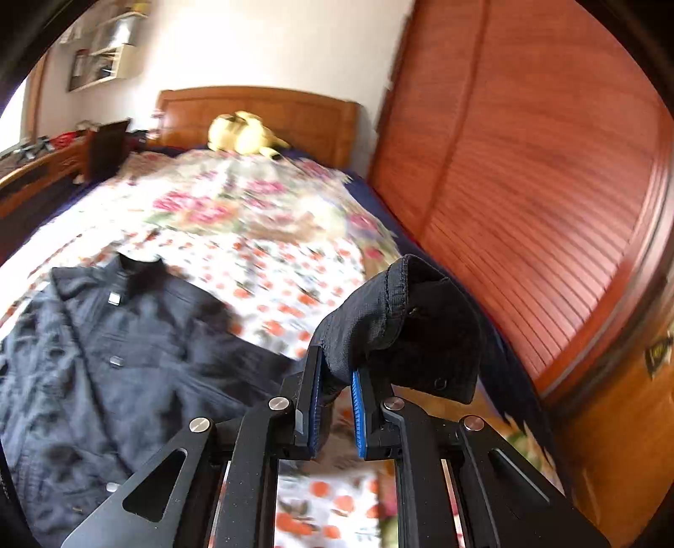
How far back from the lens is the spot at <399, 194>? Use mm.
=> Around 993 mm.
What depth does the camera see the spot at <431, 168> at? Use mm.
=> Around 788 mm.
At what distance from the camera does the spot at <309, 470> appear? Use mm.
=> Around 197 mm.
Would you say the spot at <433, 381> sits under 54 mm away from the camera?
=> No.
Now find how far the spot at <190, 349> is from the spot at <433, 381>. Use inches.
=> Around 9.8 in.
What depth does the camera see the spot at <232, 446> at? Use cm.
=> Around 6.3 cm.
